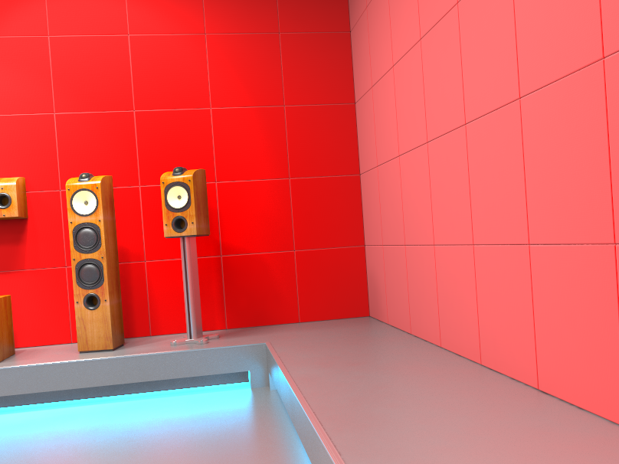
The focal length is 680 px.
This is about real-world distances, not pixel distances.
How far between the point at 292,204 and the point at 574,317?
286 cm

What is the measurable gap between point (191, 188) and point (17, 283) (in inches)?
54.3

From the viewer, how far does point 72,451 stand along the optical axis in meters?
2.87

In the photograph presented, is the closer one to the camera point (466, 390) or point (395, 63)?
point (466, 390)

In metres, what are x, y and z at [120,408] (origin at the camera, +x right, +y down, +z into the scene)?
(-0.99, 0.93, 3.59)

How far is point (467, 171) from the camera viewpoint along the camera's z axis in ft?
9.19

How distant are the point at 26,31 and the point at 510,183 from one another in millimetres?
3453

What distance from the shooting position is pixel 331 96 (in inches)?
187

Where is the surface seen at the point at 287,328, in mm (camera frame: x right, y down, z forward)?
(-142, 632, 4453)

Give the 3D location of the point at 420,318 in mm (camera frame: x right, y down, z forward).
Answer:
(591, 461, 3570)

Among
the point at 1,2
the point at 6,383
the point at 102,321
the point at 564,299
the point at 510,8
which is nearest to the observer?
the point at 564,299

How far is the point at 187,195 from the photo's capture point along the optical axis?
4.04 metres

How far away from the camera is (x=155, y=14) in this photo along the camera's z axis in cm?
459

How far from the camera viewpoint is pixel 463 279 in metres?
2.92

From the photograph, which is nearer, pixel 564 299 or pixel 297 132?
pixel 564 299

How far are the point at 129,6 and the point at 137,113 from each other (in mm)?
706

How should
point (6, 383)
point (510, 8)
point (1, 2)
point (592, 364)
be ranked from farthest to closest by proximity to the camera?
point (1, 2) → point (6, 383) → point (510, 8) → point (592, 364)

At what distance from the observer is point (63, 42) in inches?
177

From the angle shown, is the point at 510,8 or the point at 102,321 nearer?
the point at 510,8

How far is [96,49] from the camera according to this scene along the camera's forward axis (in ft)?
14.9

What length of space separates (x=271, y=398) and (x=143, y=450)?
0.90m

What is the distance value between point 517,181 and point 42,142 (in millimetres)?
3264

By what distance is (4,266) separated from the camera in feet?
14.5
